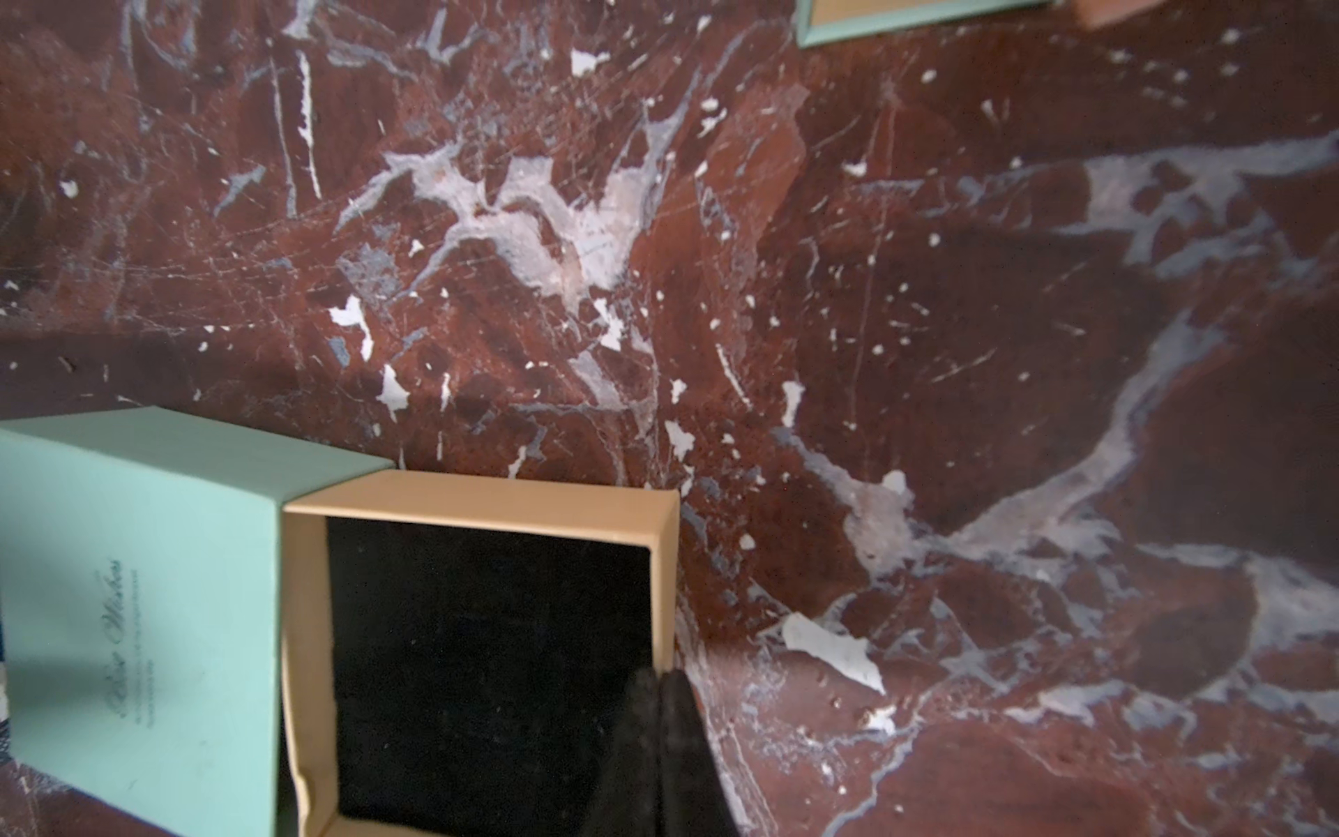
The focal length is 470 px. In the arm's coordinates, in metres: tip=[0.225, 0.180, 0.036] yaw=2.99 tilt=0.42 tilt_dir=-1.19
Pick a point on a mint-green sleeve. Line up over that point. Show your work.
Mint-green sleeve: at (146, 564)
Spot straight below the gripper: (682, 615)
Error right in the image: about -0.125 m
Error up in the image: about 0.015 m
Image right, in the arm's axes = (cos(yaw), sin(yaw)) = (cos(2.99), sin(2.99)) = (-0.989, 0.151)
Image up, in the arm's axes = (-sin(yaw), cos(yaw)) = (-0.151, -0.989)
Move = error right * image right + error up * image up = -0.125 * (-0.989, 0.151) + 0.015 * (-0.151, -0.989) = (0.121, -0.034) m
New position = tip + move = (0.225, 0.180) + (0.121, -0.034) = (0.346, 0.146) m
Length of the move = sqrt(0.121^2 + (-0.034)^2) = 0.126 m
Already lined up (within 0.02 m)? 0.126 >= 0.02, so no
